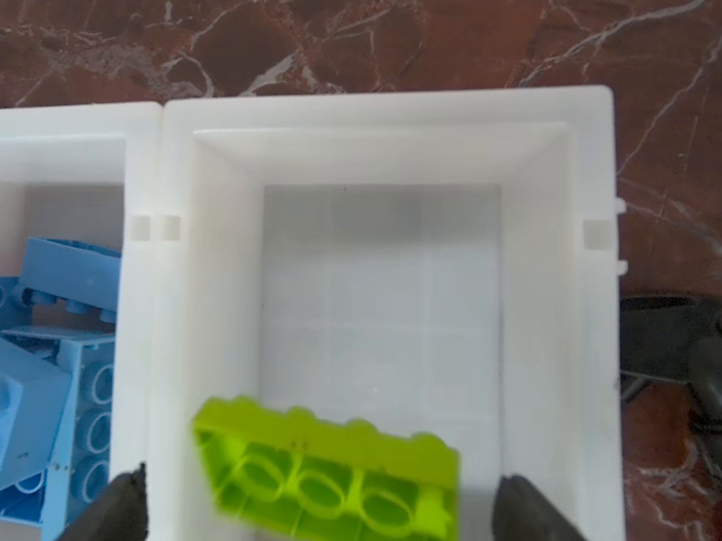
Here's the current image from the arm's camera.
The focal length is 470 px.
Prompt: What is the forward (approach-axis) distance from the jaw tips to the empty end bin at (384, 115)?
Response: Estimated 63mm.

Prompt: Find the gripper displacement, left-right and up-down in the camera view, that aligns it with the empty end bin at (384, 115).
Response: Move 21mm right and 55mm up to align with the empty end bin at (384, 115).

